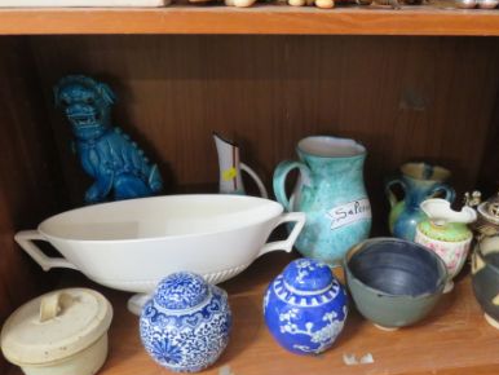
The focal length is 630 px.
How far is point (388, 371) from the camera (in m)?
0.72
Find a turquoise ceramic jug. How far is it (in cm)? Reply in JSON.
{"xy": [327, 195], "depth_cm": 82.3}
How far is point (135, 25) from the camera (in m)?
0.59
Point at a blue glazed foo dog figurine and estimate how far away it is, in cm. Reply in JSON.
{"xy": [104, 142], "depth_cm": 82.3}
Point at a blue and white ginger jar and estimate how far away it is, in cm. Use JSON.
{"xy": [185, 323], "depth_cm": 66.3}
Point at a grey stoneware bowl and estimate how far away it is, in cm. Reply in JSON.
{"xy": [394, 281], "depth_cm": 81.4}
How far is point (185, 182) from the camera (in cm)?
94.9
